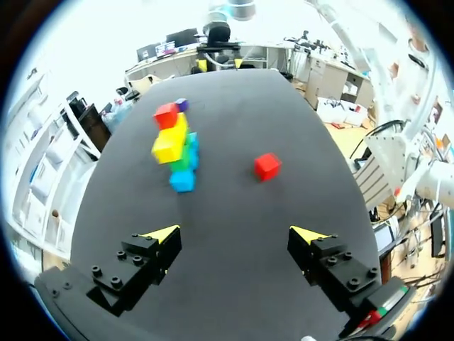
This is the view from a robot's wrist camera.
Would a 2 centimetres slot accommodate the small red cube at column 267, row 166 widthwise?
No
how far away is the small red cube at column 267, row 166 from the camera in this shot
24.1 centimetres
